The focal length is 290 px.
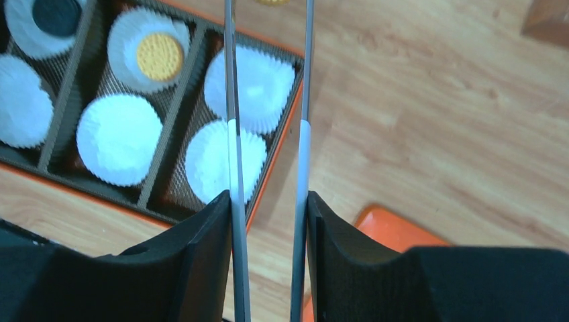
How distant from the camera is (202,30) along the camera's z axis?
26.3cm

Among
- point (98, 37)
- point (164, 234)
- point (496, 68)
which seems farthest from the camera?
point (496, 68)

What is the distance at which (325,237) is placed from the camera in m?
0.086

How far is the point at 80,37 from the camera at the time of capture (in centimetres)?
26.6

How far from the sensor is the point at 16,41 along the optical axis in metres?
0.291

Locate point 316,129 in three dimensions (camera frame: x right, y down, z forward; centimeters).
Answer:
(3.8, -3.3, 31.9)

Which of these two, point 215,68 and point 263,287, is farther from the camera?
point 263,287

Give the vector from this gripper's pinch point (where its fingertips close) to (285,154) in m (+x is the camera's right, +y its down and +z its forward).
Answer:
(0.010, -0.025, 0.173)

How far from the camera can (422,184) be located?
1.065ft

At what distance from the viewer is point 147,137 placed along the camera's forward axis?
30.6 centimetres

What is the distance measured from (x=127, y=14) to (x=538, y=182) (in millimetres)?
475

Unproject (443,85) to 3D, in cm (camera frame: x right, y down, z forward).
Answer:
(17.6, -8.0, 31.2)

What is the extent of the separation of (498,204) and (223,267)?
1.140ft

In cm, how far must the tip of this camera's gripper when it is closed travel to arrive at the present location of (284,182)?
17.7

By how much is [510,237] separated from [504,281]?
39.1cm

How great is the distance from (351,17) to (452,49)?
4.51 inches

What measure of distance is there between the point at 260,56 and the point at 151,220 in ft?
0.636

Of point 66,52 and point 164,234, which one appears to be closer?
point 164,234

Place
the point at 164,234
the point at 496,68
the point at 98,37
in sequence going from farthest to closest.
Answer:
the point at 496,68 → the point at 98,37 → the point at 164,234

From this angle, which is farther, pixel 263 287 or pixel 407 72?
pixel 263 287

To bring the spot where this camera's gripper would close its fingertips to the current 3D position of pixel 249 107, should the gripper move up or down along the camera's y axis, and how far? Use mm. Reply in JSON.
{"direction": "up", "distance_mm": 74}

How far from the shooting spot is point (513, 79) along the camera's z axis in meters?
0.310

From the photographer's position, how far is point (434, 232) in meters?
0.331

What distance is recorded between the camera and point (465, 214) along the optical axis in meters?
0.328

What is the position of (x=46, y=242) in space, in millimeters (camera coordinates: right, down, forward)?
(-279, 99, 339)

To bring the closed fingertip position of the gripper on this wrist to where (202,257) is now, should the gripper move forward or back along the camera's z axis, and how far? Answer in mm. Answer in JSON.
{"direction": "back", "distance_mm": 69}

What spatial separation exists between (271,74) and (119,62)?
15.9 cm
